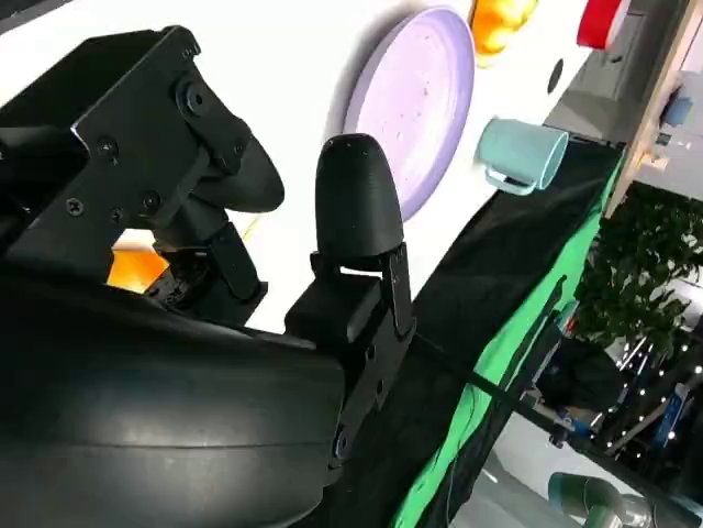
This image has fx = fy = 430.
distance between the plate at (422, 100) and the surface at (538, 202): 28.0 inches
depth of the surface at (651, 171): 92.1 inches
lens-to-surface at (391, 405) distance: 32.5 inches
